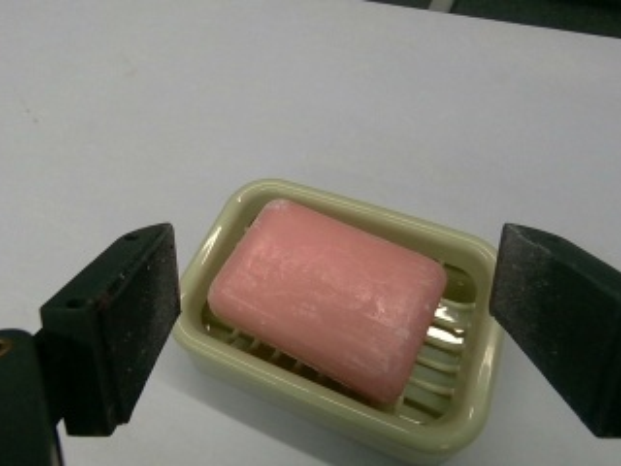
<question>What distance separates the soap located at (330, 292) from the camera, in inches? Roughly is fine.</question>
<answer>It's roughly 6 inches from the lens.</answer>
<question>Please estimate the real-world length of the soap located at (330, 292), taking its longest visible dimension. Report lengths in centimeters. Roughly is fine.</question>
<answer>Looks like 7 centimeters.</answer>
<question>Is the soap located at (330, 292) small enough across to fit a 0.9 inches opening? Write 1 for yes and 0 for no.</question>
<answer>0</answer>
